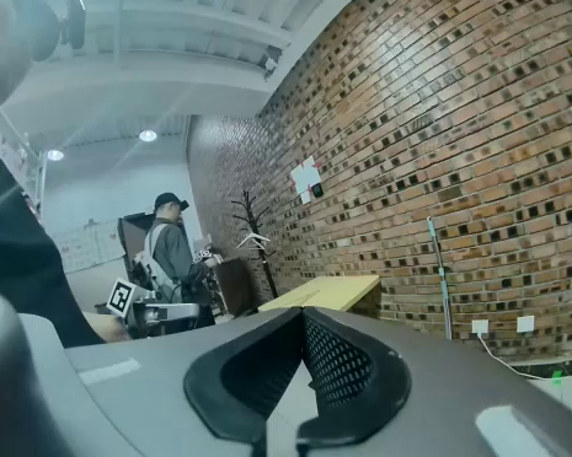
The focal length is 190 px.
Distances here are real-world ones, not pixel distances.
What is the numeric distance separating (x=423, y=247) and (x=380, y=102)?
2.725 feet

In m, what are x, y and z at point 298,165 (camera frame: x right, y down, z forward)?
(0.099, -0.528, 1.485)

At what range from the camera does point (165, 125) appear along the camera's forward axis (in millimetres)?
4488

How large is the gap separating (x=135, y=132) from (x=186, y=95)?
478.9 centimetres

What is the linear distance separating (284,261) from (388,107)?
5.532 feet

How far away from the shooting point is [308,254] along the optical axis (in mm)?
1659

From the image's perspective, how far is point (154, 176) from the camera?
14.726ft

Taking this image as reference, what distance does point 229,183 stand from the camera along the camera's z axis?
291.6cm

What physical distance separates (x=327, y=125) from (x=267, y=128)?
810mm

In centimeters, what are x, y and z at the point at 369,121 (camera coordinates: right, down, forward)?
(47.5, -61.9, 90.1)

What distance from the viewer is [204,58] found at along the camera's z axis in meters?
1.238

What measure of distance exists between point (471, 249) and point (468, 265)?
8.4cm

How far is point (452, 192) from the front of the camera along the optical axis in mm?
658

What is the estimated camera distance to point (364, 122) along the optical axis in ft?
3.041

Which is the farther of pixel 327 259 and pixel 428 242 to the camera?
pixel 327 259

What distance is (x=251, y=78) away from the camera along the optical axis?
1.467 meters

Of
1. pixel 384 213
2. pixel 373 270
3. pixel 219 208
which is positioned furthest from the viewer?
pixel 219 208

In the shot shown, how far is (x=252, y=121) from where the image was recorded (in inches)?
76.31

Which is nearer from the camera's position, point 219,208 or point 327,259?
point 327,259

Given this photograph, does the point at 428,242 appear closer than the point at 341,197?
Yes

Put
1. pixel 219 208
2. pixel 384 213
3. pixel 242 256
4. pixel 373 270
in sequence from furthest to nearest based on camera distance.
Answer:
pixel 219 208, pixel 242 256, pixel 373 270, pixel 384 213

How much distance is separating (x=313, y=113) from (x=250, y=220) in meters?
1.195

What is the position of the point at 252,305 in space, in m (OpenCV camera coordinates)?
(-0.563, 1.286, 2.993)
